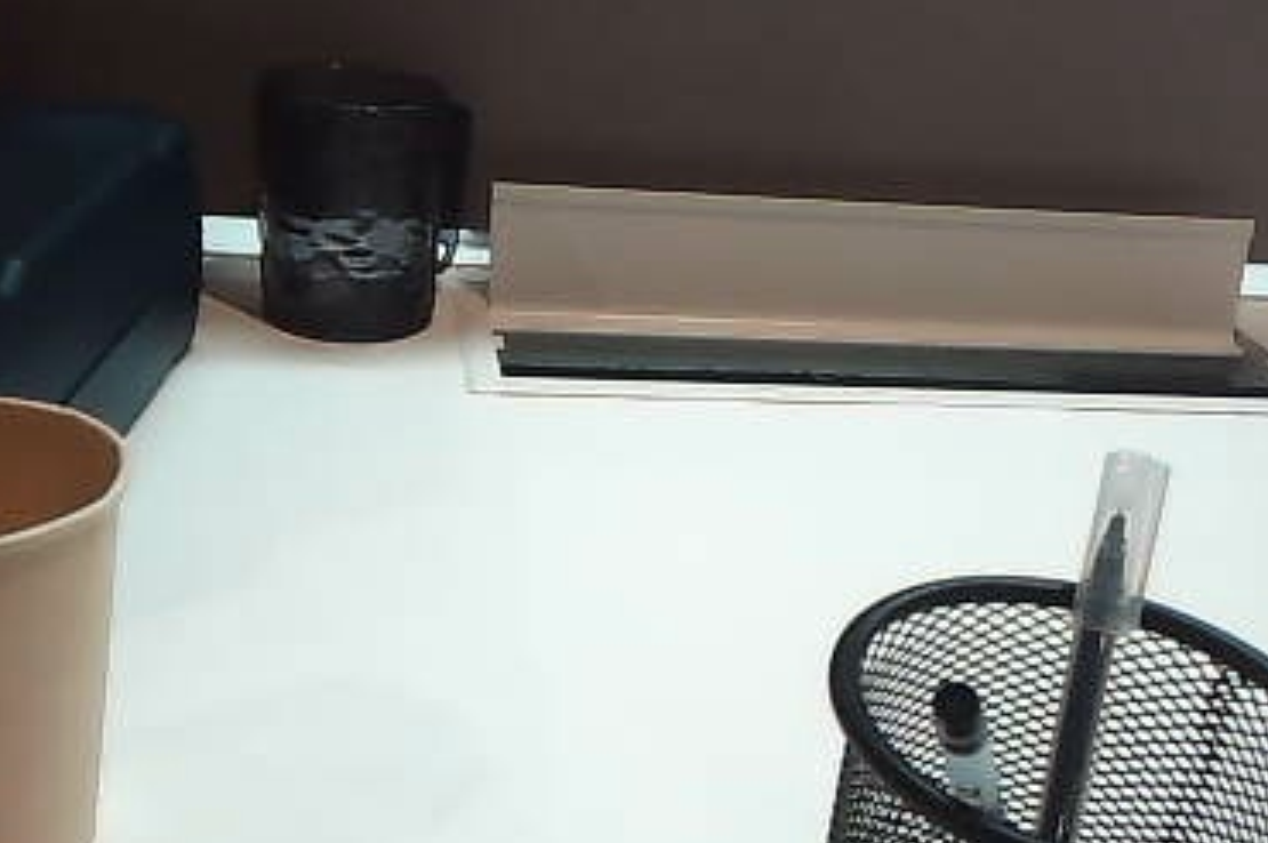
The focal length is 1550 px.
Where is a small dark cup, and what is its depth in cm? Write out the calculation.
Location: (361, 145)
Endpoints: (363, 70), (363, 340)
Size in the image = 340 - 70 = 270 px
Real size: about 11.1 cm
Depth = focal length * real size / size in the image = 1550 * 11.1 / 270 = 63.7 cm
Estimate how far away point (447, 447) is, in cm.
57.0
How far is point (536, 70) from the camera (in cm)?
69.7
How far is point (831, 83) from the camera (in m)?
0.722
